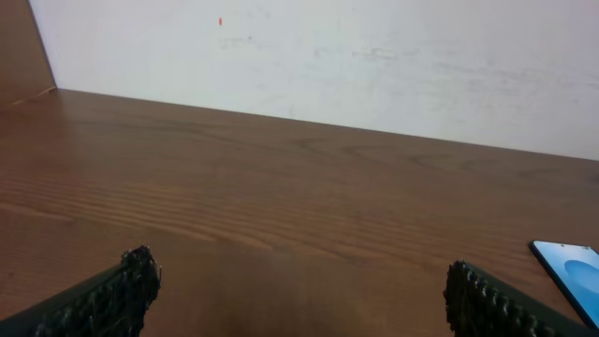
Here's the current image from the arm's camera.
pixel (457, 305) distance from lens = 4 inches
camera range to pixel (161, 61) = 23 inches
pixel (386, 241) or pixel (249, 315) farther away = pixel (386, 241)
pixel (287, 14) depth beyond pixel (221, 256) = 9 inches
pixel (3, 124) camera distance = 19 inches
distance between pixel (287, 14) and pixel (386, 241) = 16 inches
